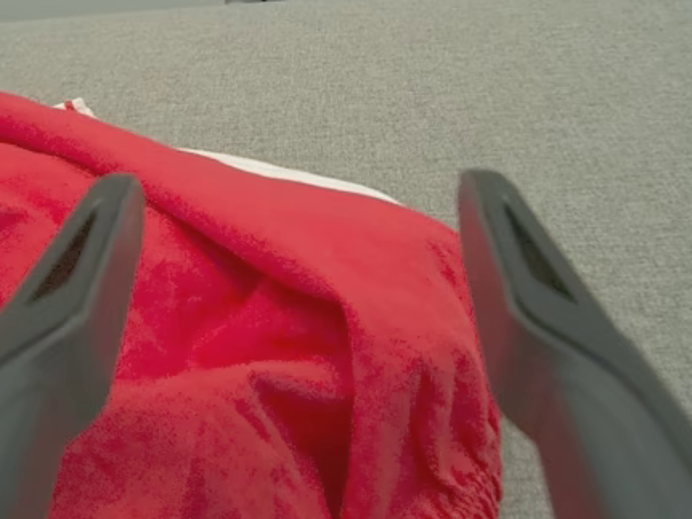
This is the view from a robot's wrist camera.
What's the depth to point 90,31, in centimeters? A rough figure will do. 43 cm
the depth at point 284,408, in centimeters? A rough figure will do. 16 cm
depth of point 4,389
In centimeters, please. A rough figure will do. 7 cm
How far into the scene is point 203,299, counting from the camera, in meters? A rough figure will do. 0.18 m
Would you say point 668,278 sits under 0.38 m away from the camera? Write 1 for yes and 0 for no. 1
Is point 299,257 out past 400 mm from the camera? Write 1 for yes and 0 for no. 0
